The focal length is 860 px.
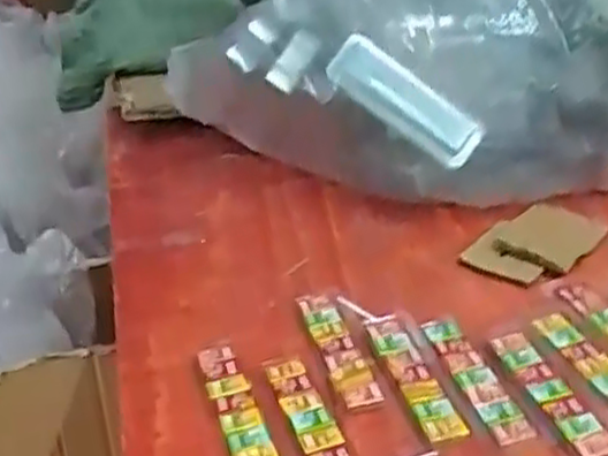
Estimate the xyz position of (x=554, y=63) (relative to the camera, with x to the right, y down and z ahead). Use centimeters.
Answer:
(21.9, -14.3, 75.4)

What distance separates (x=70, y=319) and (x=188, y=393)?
42.6 cm

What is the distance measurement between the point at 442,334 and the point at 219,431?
175mm

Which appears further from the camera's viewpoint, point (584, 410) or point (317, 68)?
point (317, 68)

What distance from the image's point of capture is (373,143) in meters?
0.76

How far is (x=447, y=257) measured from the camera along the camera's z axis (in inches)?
27.91

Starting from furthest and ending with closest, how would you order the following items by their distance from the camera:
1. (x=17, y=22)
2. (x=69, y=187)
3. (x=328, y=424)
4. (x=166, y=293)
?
(x=17, y=22)
(x=69, y=187)
(x=166, y=293)
(x=328, y=424)

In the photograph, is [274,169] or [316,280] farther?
[274,169]

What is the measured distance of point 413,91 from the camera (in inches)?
29.05

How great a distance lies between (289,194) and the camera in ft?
2.65

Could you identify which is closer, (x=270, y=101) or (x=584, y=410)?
(x=584, y=410)

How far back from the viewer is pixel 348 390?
55.0cm

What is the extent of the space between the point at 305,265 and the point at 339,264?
1.32 inches

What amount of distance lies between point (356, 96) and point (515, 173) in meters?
0.18

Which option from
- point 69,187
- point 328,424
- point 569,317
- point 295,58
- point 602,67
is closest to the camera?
point 328,424

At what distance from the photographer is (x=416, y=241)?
2.426ft

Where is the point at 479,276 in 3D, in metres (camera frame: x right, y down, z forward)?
(0.138, 0.039, 0.680)

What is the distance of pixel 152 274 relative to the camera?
0.71 m

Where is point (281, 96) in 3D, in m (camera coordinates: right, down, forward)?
(-0.020, -0.119, 0.776)

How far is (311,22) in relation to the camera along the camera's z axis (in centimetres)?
86.7

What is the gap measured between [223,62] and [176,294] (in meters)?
0.23

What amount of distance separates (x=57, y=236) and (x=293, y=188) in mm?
429

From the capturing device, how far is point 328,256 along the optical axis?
2.372ft
